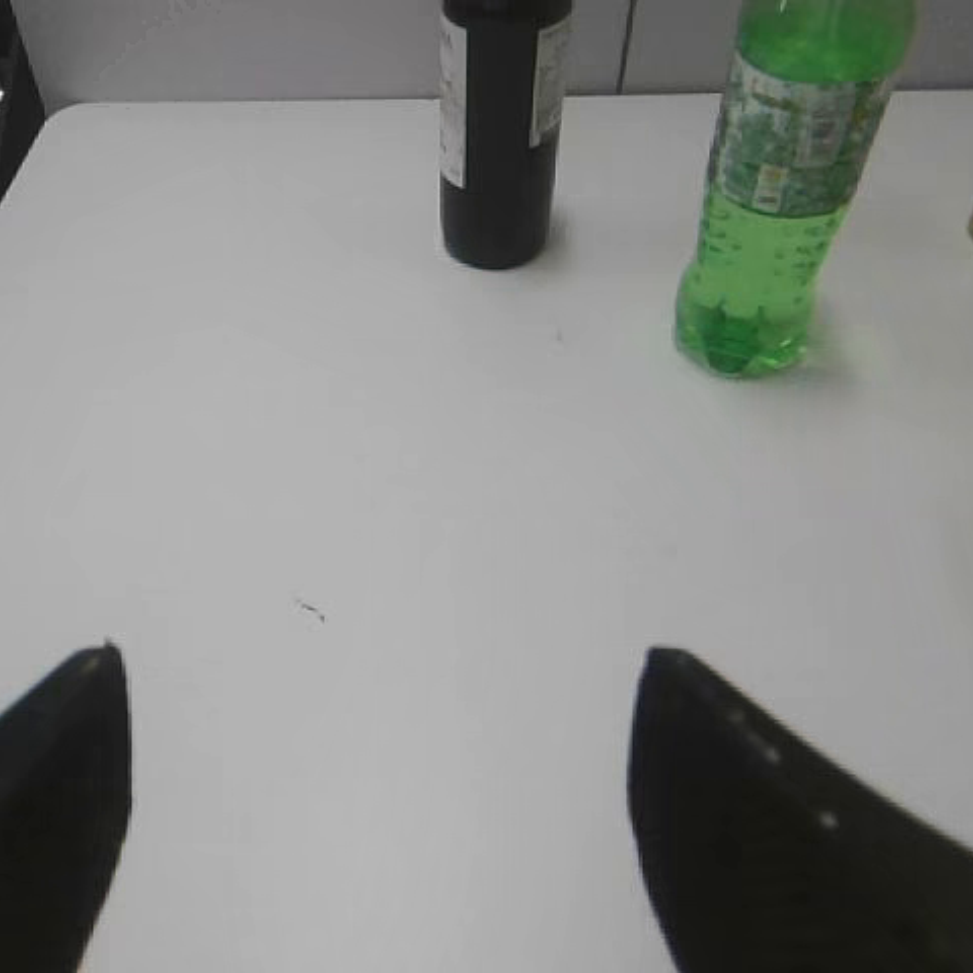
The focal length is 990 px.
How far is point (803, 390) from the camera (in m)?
0.462
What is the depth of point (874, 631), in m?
0.374
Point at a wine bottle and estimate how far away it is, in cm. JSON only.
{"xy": [499, 122], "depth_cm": 46.4}
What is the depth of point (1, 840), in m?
0.083
